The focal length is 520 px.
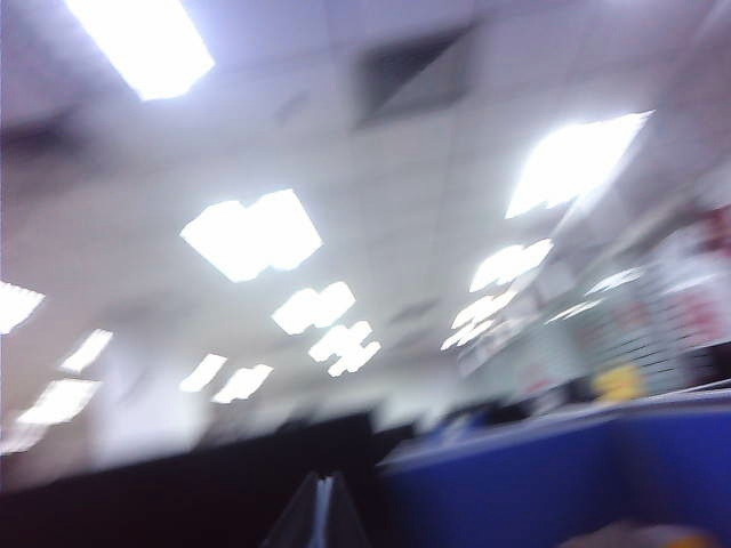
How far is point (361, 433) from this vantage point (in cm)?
70.0

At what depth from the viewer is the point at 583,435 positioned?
91.2 centimetres

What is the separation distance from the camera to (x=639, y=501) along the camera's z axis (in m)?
0.890

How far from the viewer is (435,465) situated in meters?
0.803

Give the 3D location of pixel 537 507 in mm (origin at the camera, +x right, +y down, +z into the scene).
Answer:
(264, 375, 833)

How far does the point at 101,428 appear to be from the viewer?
3.738 meters

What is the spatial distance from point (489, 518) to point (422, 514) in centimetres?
11.1

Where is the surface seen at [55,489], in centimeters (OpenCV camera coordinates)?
(-41.6, 28.5, 68.4)

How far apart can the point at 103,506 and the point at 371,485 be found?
13.72 inches

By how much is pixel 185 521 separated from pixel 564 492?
0.589 meters

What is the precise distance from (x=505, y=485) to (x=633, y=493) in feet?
0.825

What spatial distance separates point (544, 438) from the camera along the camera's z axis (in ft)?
2.901

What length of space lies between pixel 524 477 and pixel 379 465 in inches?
11.64

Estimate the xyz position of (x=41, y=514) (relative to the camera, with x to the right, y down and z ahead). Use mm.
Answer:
(-429, 314, 673)

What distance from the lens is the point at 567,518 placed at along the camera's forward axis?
0.842 metres

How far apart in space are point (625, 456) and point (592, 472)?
75 millimetres

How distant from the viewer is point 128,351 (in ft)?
13.161

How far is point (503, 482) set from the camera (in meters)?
0.828
